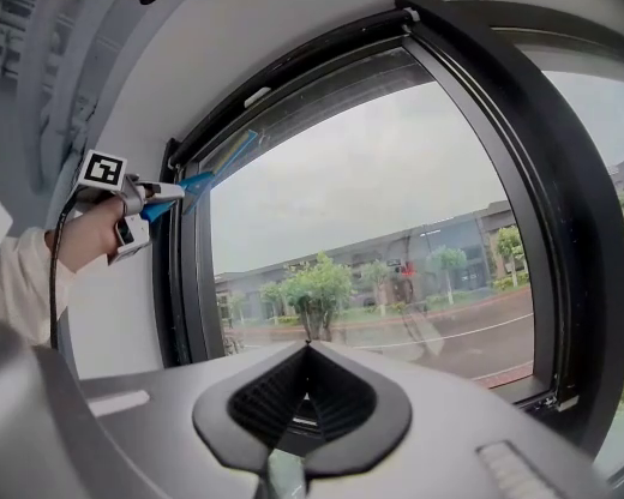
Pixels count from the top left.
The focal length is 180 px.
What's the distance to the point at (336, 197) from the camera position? 14.0in
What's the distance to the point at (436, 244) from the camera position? 10.4in
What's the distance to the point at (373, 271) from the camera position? 12.1in
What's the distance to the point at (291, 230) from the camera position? 15.6in
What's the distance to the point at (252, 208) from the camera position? 18.1in
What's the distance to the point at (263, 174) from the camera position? 17.9in
